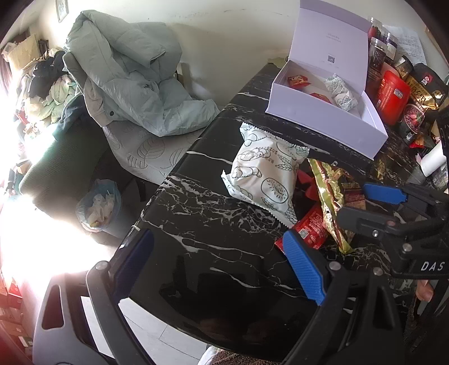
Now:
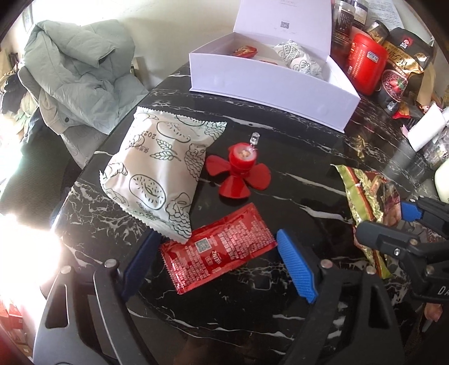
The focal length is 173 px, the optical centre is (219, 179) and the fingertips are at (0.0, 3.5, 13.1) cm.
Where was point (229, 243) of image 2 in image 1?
[317, 228]
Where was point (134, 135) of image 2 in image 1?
[257, 148]
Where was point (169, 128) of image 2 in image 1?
[285, 148]
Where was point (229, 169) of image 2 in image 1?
[310, 181]
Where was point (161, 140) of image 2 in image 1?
[282, 156]
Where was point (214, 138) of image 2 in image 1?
[304, 159]
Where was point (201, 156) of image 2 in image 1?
[297, 170]
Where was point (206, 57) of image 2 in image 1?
[283, 89]
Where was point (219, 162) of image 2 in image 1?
[304, 175]
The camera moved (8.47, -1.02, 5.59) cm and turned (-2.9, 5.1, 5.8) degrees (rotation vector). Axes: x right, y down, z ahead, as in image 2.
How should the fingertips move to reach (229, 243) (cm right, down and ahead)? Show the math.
In image 1: (317, 228)
Lens distortion: too large to triangulate
Estimated depth ≈ 11.2 cm
Right of the camera ≈ 0.7 cm
Down from the camera ≈ 4.4 cm
Offset = (right, down, depth) - fingertips = (0.7, 4.4, 11.2) - (0.0, 3.5, 13.1) = (0.7, 0.9, -1.9) cm
Between the fingers? yes
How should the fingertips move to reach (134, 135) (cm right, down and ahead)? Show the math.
In image 1: (257, 148)
Lens distortion: too large to triangulate
Estimated depth ≈ 11.7 cm
Right of the camera ≈ -6.4 cm
Down from the camera ≈ -3.3 cm
Offset = (right, down, depth) - fingertips = (-6.4, -3.3, 11.7) - (0.0, 3.5, 13.1) = (-6.4, -6.8, -1.4) cm
Between the fingers? no
